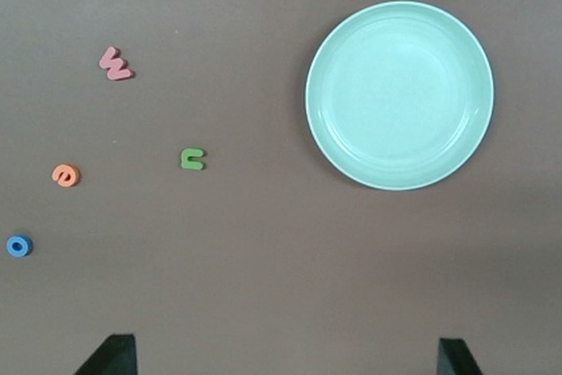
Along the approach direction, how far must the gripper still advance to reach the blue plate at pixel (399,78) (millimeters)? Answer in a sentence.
The blue plate at pixel (399,78) lies ahead of the gripper tips, along the gripper axis, by 404 millimetres.

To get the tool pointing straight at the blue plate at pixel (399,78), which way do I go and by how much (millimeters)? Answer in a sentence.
To center the blue plate at pixel (399,78) on the tool axis, the gripper moves 95 millimetres to the right and 105 millimetres up.

